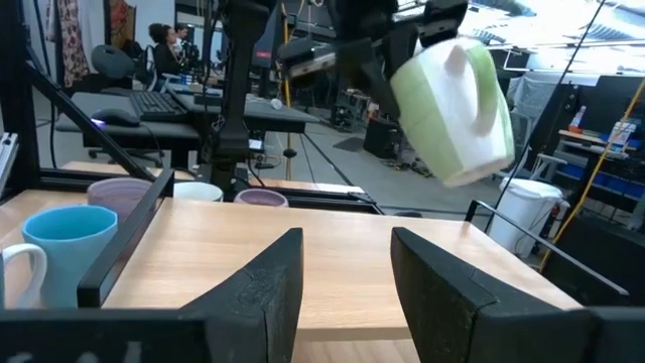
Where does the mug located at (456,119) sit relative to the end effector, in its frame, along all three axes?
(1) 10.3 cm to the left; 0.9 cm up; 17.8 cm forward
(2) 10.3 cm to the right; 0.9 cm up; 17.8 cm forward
(2)
